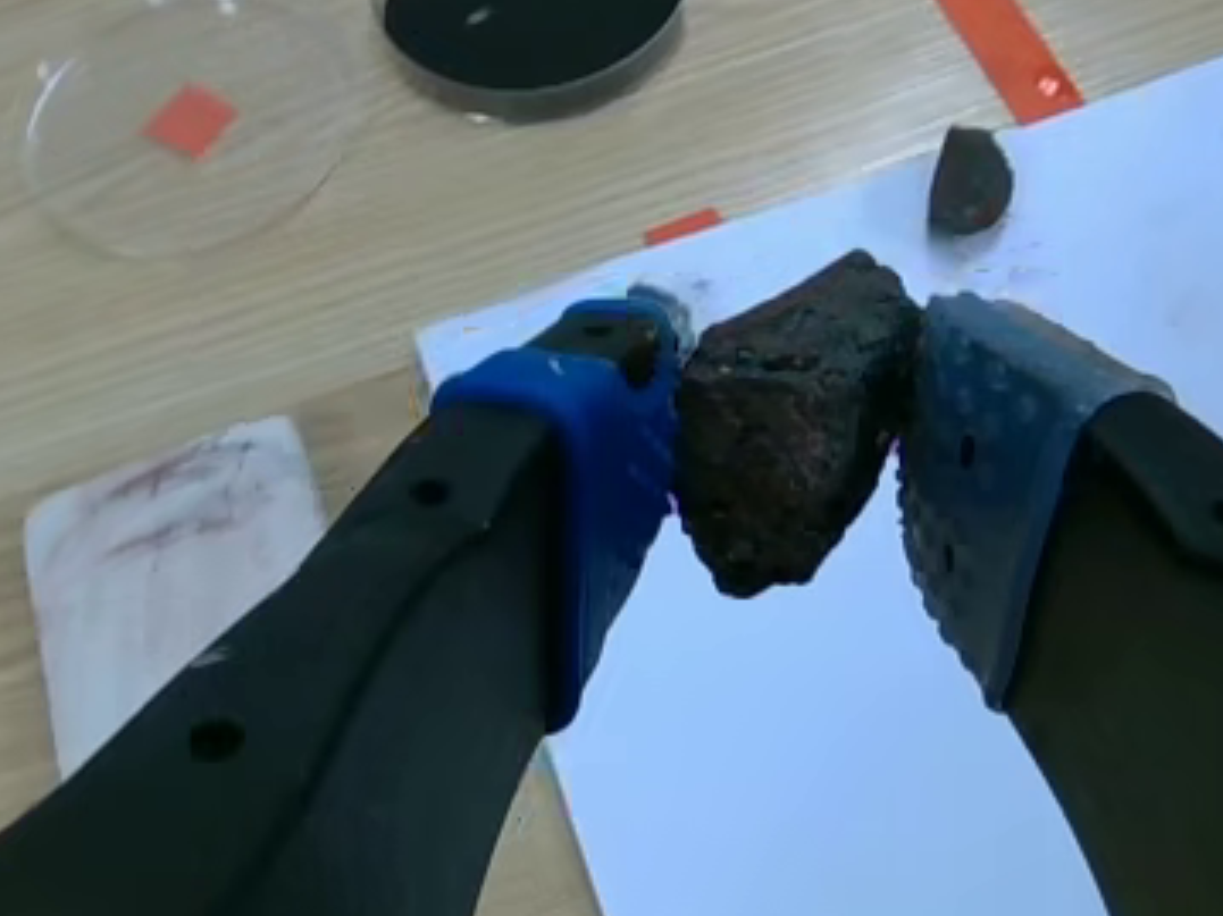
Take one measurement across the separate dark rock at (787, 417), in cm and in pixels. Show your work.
Physical span ≈ 2.2 cm
Opposite edges: (694, 359), (876, 472)
Apparent span = √((876 − 694)² + (472 − 359)²) = 214 px
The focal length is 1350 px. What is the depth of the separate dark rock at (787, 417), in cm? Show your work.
Distance from the camera = focal length × physical span ÷ apparent span = 1350 × 2.2 ÷ 214 = 13.9 cm
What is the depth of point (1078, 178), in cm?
33.4
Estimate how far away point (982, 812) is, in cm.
26.0
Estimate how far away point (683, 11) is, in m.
0.370
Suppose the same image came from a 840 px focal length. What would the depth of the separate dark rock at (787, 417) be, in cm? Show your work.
Distance from the camera = focal length × physical span ÷ apparent span = 840 × 2.2 ÷ 214 = 8.6 cm
